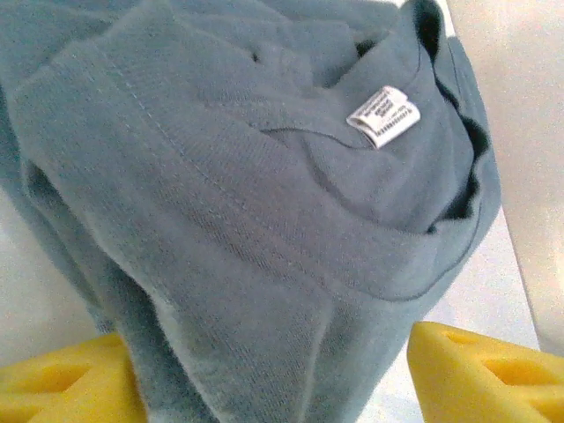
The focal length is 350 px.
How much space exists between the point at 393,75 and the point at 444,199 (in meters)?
0.053

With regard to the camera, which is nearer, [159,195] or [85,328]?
[159,195]

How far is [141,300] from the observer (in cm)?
7.9

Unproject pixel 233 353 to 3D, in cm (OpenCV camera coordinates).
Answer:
(-1.1, 3.1, 7.4)

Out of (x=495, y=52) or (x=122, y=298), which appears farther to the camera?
(x=495, y=52)

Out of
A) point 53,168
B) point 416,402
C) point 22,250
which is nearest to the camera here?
point 53,168

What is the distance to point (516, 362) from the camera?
0.232 ft

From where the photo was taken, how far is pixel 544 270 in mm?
412

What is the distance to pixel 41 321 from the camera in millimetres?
92

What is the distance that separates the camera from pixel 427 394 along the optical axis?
0.273 feet

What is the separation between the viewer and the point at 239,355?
7.5cm

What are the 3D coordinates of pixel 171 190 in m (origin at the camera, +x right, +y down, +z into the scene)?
(-0.024, -0.004, 0.074)

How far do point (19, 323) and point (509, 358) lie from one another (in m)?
0.117

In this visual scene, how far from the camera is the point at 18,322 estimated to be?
89 mm

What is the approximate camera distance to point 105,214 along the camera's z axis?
6.9 centimetres

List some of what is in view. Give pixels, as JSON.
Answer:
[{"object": "t-shirt", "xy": [247, 204]}, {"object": "white label", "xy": [383, 116]}]

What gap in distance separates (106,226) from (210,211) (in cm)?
2.1

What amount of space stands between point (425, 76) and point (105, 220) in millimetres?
139
